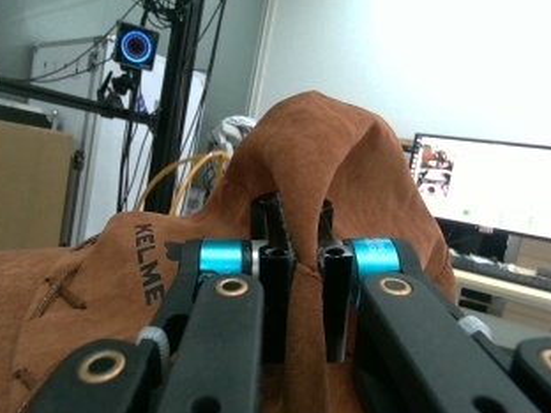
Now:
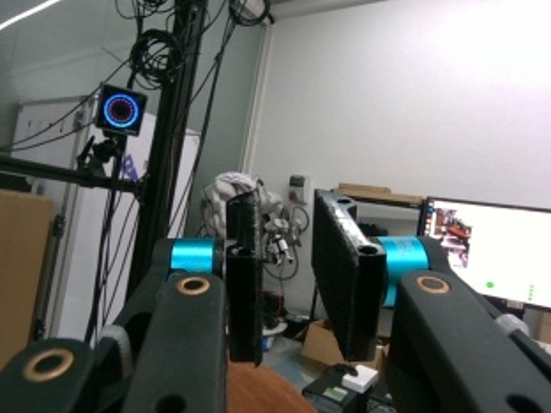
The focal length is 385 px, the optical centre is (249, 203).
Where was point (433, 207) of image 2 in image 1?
[421, 143]
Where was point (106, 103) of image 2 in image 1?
[123, 39]
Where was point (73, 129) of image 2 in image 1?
[88, 68]
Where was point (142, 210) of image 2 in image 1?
[155, 141]
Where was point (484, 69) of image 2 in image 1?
[491, 12]
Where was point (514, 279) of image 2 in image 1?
[488, 208]
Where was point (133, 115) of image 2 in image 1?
[147, 51]
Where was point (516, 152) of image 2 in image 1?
[514, 97]
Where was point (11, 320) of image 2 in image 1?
[42, 241]
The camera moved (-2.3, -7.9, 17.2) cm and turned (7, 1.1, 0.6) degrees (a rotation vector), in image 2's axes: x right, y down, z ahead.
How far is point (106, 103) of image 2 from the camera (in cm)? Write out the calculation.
Same point in image 1: (123, 39)
Lens distortion: small
Corrected for the turn = (123, 39) rotated by (-7, -1.1, -0.6) degrees = (119, 93)
Parallax in x = 119 − 106 = 13 px
Pixels from centre = 119 − 249 = -130 px
Depth = (focal length × move right − pixels from centre × move ahead) ÷ parallax = (385 × (-2.3) − (-130) × 17.2) ÷ 13 = (-885.5 − (-2236)) ÷ 13 = 1350.5 ÷ 13 = 103.9 cm
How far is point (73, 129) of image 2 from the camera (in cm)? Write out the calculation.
Same point in image 1: (88, 68)
Lens distortion: small
Corrected for the turn = (88, 68) rotated by (-7, -1.1, -0.6) degrees = (84, 120)
Parallax in x = 84 − 73 = 11 px
Pixels from centre = 84 − 249 = -165 px
Depth = (focal length × move right − pixels from centre × move ahead) ÷ parallax = (385 × (-2.3) − (-165) × 17.2) ÷ 11 = (-885.5 − (-2838)) ÷ 11 = 1952.5 ÷ 11 = 177.5 cm
